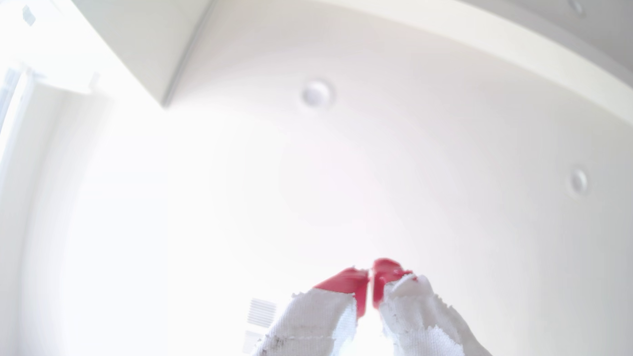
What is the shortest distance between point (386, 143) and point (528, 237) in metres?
0.274

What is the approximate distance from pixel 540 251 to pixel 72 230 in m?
0.807

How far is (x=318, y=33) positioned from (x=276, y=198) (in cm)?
27.0

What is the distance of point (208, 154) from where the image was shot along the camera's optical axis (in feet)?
2.042

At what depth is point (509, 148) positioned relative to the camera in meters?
0.601

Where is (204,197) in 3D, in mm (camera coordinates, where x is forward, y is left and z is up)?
(616, 169, -28)

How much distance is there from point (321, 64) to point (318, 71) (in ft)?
0.042

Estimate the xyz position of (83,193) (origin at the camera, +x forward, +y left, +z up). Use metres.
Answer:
(0.634, 0.418, -0.025)

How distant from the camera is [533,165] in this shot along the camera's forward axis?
0.596 metres

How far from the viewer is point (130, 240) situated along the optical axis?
0.617 meters

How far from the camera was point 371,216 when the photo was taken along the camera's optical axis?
599mm

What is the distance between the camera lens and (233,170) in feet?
2.025

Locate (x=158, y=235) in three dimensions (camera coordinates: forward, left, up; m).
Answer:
(0.614, 0.251, -0.089)

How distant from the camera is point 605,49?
0.545 meters

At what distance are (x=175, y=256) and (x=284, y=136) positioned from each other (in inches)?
9.89

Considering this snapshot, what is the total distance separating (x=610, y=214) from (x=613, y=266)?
0.099 metres

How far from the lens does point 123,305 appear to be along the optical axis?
606 millimetres

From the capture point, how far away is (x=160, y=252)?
0.611 m
